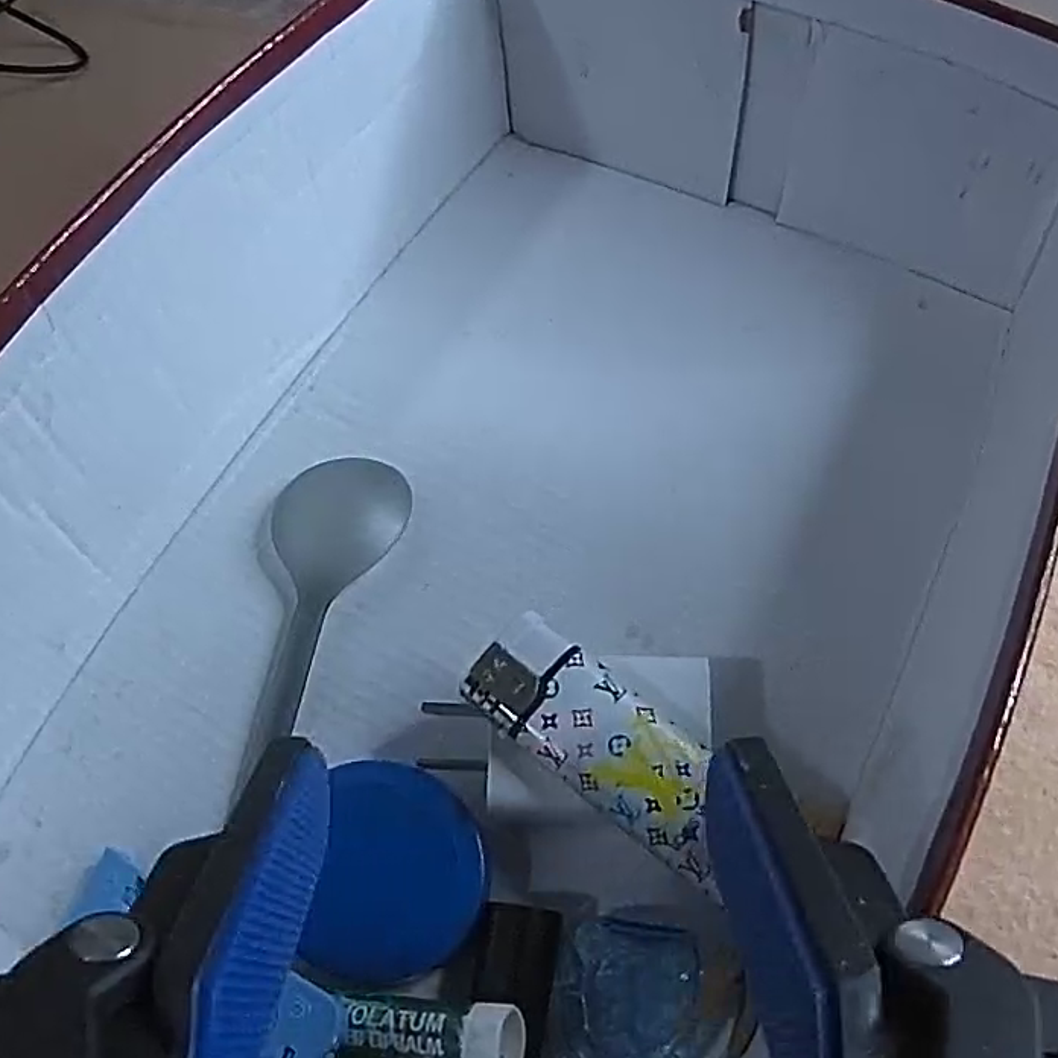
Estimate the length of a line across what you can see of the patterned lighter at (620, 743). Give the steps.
Actual span ≈ 2.3 cm
Opposite edges: (578, 795), (651, 706)
Span in the image = √((651 - 578)² + (795 - 706)²) = 115 px
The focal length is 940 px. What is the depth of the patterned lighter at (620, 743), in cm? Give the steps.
Distance = focal length × actual span / span in the image = 940 × 2.3 / 115 = 18.8 cm
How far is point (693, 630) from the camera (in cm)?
22.4
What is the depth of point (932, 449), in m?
0.243
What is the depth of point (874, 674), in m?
0.215
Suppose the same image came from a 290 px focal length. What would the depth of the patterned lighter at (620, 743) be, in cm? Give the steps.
Distance = focal length × actual span / span in the image = 290 × 2.3 / 115 = 5.8 cm
